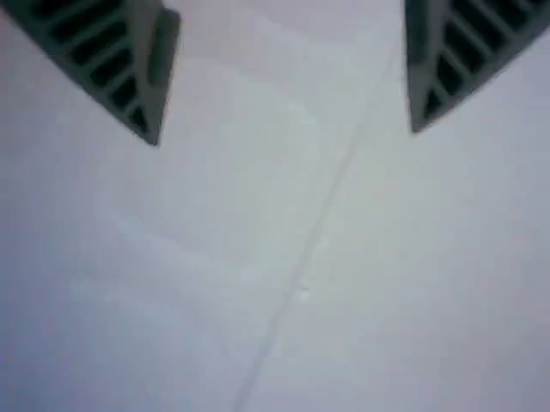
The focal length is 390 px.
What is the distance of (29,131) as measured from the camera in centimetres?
22.2

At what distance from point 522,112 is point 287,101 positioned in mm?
142

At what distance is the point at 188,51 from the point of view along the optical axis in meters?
0.23

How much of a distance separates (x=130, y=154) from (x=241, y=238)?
81 millimetres

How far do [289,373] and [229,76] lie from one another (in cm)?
17.8

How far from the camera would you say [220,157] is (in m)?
0.23

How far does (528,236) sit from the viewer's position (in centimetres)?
23.7

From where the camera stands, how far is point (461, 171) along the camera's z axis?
23.4 centimetres

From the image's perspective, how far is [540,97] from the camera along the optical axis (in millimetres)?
235

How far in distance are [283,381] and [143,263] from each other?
0.354 ft

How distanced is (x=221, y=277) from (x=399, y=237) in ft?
0.35

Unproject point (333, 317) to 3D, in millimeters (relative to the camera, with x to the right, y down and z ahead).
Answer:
(40, 69, 233)

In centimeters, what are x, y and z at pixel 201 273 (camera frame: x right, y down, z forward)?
(-3.8, 4.2, 22.9)

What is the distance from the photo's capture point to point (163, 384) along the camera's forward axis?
22.9 cm

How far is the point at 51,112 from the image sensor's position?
0.730ft

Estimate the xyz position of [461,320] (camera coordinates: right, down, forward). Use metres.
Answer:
(0.118, 0.072, 0.236)

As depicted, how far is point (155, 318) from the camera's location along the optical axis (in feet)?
0.75

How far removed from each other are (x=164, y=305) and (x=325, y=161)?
127 mm
